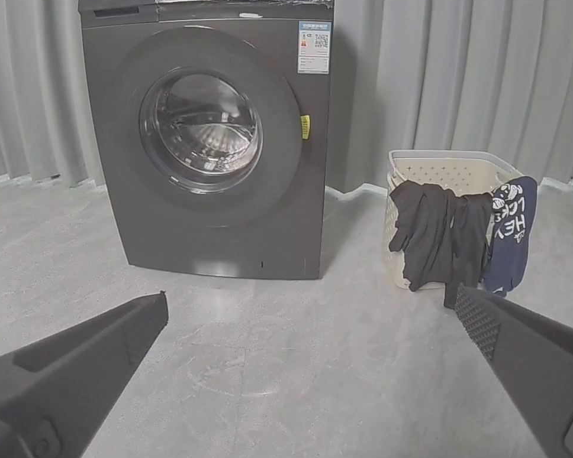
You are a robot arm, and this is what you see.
Estimate the camera's range to point [379, 106]. 117.0 centimeters
What depth would a depth sensor at the camera report for point [547, 214]? 114.8 centimeters
Point [486, 268] vs point [427, 100], which is nearer the lens? point [486, 268]
From where this photo was taken, how far away is point [476, 127]? 115.7 centimeters
What distance is there between point [443, 234] and point [427, 100]? 73.1 centimeters
Checking: how far is point [178, 183] from my camera right now? 73.5 centimeters
I'm checking: point [443, 234] further than 54 centimeters from the camera? yes
